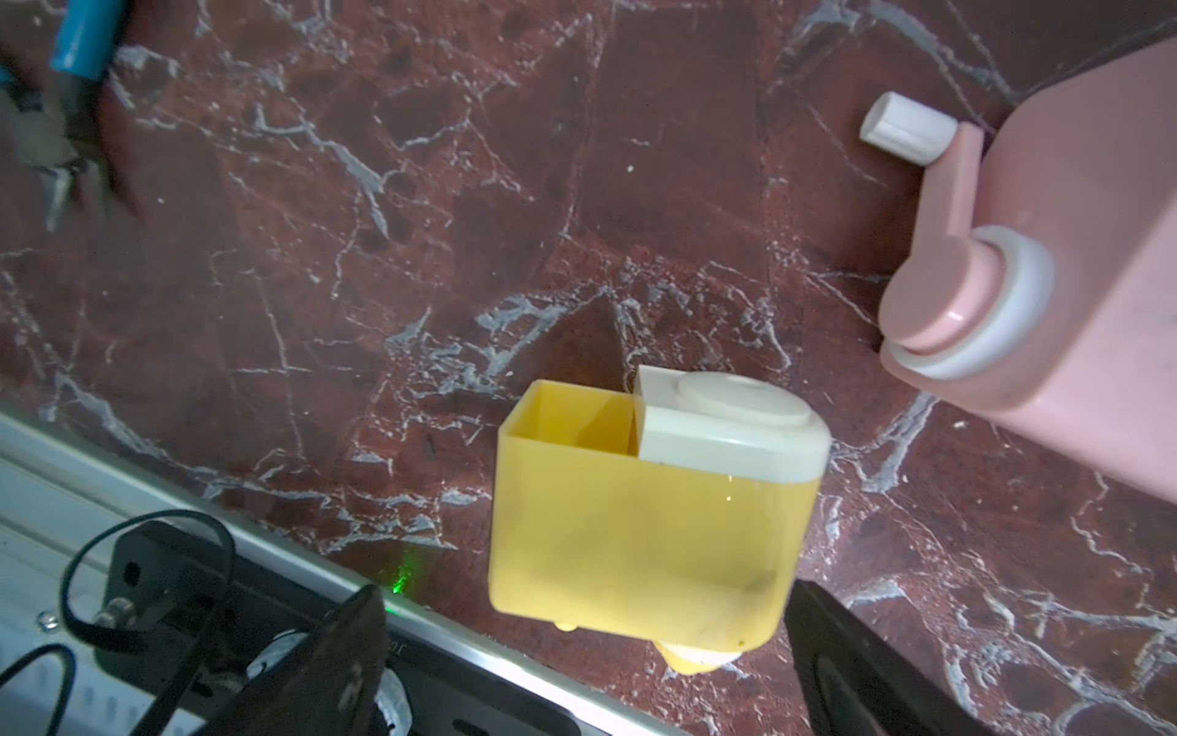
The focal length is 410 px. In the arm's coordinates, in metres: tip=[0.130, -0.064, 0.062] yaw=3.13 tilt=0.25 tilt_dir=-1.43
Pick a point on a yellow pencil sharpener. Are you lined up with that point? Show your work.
Yellow pencil sharpener: at (656, 492)
Going straight down, the gripper lands at: (589, 573)
Gap right in the image ~ 0.016 m
Gap up in the image ~ 0.022 m
Image right, in the arm's axes = (cos(yaw), sin(yaw)) = (cos(3.13), sin(3.13)) = (-1.000, 0.012)
Image up, in the arm's axes = (-sin(yaw), cos(yaw)) = (-0.012, -1.000)
Move = gap right * image right + gap up * image up = 0.016 * (-1.000, 0.012) + 0.022 * (-0.012, -1.000) = (-0.016, -0.022) m
Target = tip + move = (0.130, -0.064) + (-0.016, -0.022) = (0.114, -0.086) m
Distance to move = sqrt((-0.016)**2 + (-0.022)**2) = 0.027 m
Lined up (within 0.02 m)? 0.027 >= 0.02, so no
